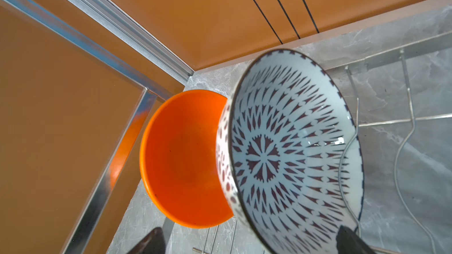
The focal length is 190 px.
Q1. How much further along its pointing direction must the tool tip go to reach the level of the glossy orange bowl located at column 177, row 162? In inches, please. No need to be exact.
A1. About 3 in.

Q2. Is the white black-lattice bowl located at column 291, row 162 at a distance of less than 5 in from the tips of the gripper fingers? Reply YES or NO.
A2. YES.

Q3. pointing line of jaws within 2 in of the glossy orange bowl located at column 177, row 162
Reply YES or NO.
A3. NO.

